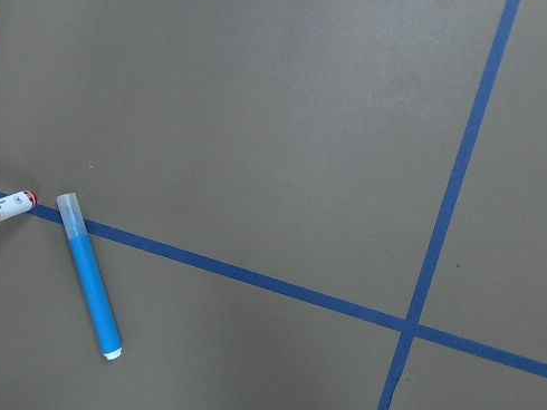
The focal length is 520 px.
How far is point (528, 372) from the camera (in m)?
0.39
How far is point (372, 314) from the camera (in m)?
0.40
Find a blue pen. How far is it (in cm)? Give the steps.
Location: (95, 293)
Opposite edges: (65, 194), (114, 358)
Size in the image = √((114 − 65)² + (358 − 194)²) = 171 px
Actual size ≈ 13.3 cm
Depth = focal length × actual size / size in the image = 520 × 13.3 / 171 = 40.4 cm
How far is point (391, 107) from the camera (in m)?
0.40
